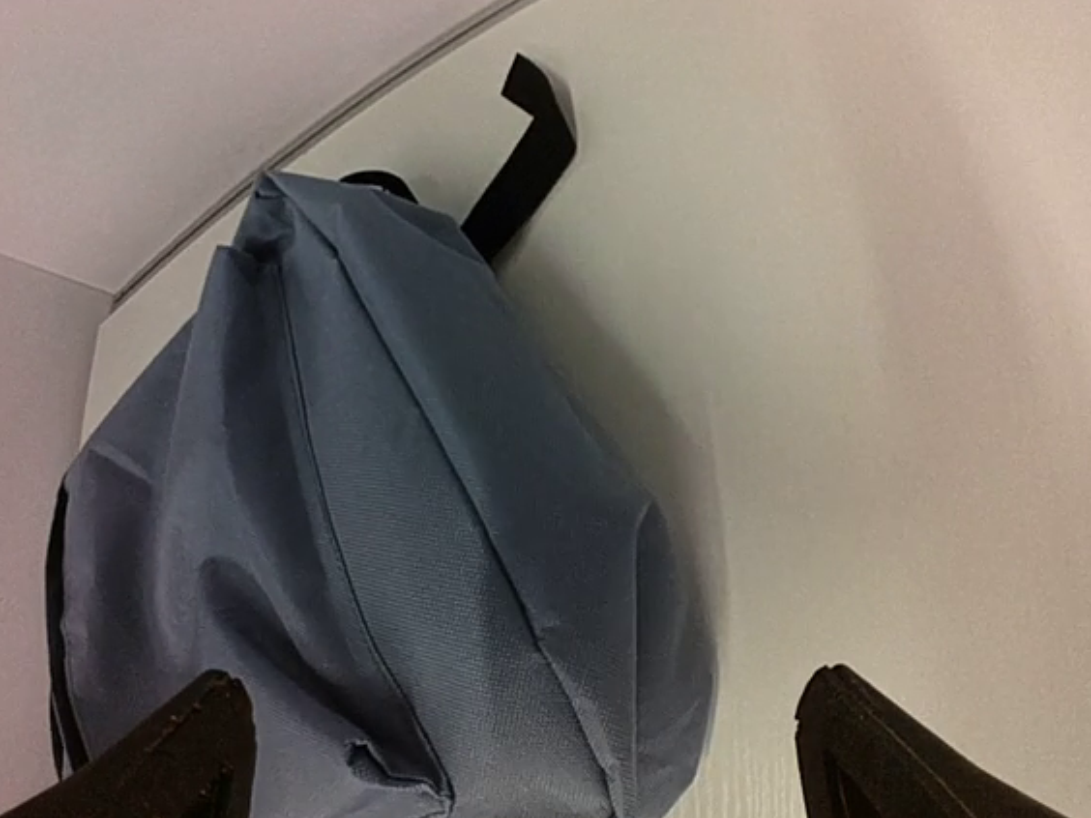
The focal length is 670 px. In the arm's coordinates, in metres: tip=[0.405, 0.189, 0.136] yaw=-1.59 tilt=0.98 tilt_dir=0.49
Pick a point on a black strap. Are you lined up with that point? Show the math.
Black strap: at (542, 153)
Going straight down, the gripper lands at: (784, 643)
Gap right in the picture: about -0.084 m
Gap up in the picture: about 0.222 m
Picture right, in the arm's axes = (cos(yaw), sin(yaw)) = (cos(-1.59), sin(-1.59)) = (-0.019, -1.000)
Picture up, in the arm's axes = (-sin(yaw), cos(yaw)) = (1.000, -0.019)
Move = gap right * picture right + gap up * picture up = -0.084 * (-0.019, -1.000) + 0.222 * (1.000, -0.019) = (0.224, 0.080) m
New position = tip + move = (0.405, 0.189) + (0.224, 0.080) = (0.629, 0.269) m
Length of the move = sqrt(0.224^2 + 0.080^2) = 0.238 m
Lined up (within 0.02 m)? 0.238 >= 0.02, so no
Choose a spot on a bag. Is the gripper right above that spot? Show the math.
Bag: at (349, 501)
Going straight down, the gripper lands at: (784, 643)
Gap right in the picture: about -0.089 m
Gap up in the picture: about 0.044 m
Picture right, in the arm's axes = (cos(yaw), sin(yaw)) = (cos(-1.59), sin(-1.59)) = (-0.019, -1.000)
Picture up, in the arm's axes = (-sin(yaw), cos(yaw)) = (1.000, -0.019)
Move = gap right * picture right + gap up * picture up = -0.089 * (-0.019, -1.000) + 0.044 * (1.000, -0.019) = (0.046, 0.088) m
New position = tip + move = (0.405, 0.189) + (0.046, 0.088) = (0.451, 0.277) m
Length of the move = sqrt(0.046^2 + 0.088^2) = 0.099 m
Lined up (within 0.02 m)? 0.099 >= 0.02, so no
